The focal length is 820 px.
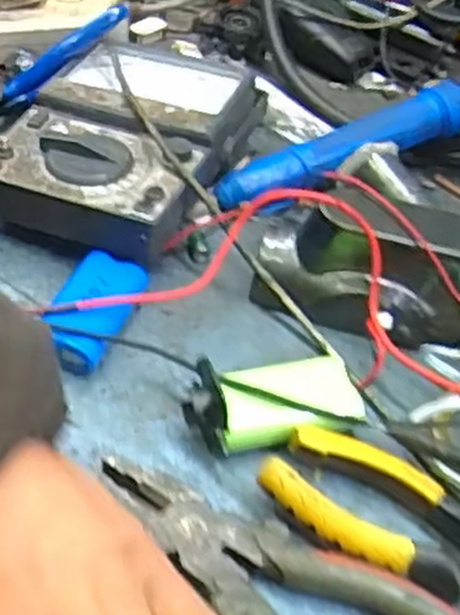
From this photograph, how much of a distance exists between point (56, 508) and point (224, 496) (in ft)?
0.29

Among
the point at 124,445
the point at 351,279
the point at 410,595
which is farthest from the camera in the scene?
the point at 351,279

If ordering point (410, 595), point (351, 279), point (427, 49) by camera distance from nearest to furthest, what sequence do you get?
point (410, 595), point (351, 279), point (427, 49)

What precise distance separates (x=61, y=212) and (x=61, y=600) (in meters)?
0.21

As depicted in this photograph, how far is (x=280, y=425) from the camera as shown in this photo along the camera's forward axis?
1.199ft

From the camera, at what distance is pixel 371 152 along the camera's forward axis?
0.49 m

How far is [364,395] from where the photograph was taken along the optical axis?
1.301 feet

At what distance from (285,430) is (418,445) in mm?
56

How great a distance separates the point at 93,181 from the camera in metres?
0.42

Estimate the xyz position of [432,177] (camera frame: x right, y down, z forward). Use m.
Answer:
(0.129, -0.084, 0.545)

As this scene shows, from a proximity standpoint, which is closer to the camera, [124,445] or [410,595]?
[410,595]

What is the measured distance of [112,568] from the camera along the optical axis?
0.934ft

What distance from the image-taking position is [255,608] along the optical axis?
11.99 inches

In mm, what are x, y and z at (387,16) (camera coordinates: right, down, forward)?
(116, -218, 625)

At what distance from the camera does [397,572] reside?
1.063ft

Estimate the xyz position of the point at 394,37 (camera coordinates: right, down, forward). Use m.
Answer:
(0.123, -0.204, 0.633)

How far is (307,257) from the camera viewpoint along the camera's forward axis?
0.44 metres

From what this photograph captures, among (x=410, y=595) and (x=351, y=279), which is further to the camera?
(x=351, y=279)

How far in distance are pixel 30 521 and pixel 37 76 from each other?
31.9 centimetres

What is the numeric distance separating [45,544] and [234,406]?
0.12 m

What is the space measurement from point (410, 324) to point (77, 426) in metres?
0.17

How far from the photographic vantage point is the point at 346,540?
328 mm
